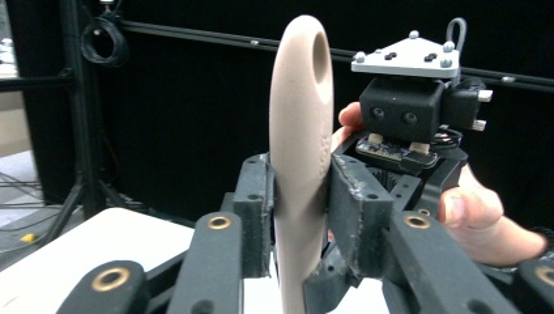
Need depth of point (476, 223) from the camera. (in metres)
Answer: Approximately 0.152 m.
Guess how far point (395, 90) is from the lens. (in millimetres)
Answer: 155 mm, roughly.
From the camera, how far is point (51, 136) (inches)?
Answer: It's about 47.3 in away.
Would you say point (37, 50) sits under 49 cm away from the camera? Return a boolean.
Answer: False
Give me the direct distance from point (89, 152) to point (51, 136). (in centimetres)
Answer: My estimate is 15.4 cm.
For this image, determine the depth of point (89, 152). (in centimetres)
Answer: Estimated at 125.6 cm.
